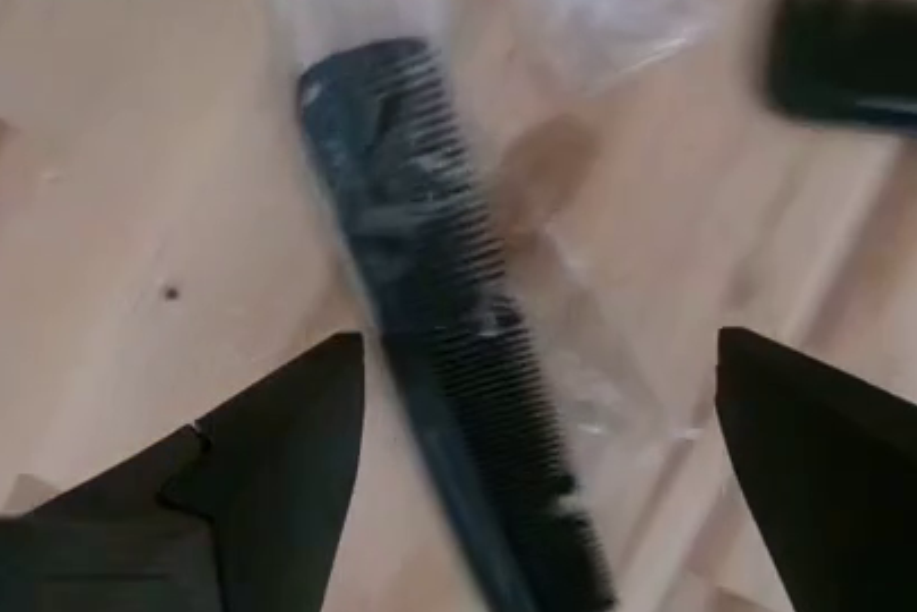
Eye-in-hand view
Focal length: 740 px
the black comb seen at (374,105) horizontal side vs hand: left
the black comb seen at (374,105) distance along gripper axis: 2.1 inches
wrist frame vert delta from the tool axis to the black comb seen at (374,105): up: 1.1 inches
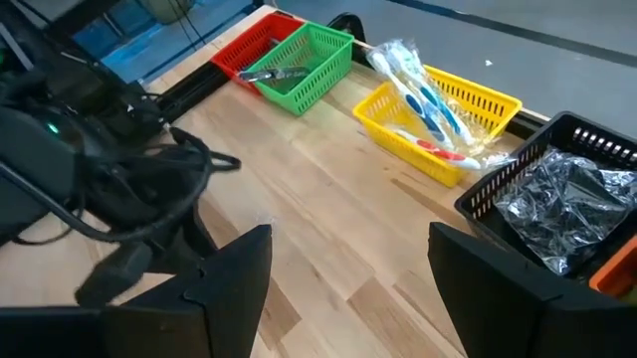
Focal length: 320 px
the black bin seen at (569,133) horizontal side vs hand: right
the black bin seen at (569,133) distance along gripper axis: 8.6 inches
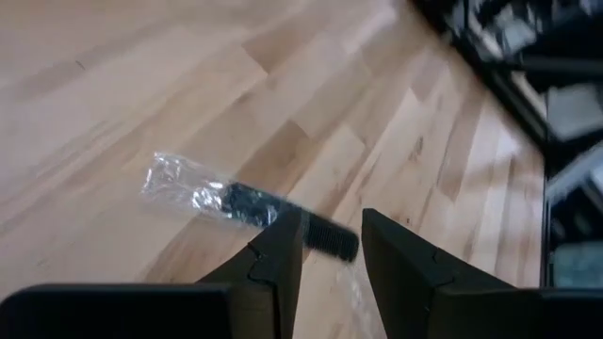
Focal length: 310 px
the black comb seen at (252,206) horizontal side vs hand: left
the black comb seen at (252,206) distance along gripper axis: 4.7 inches
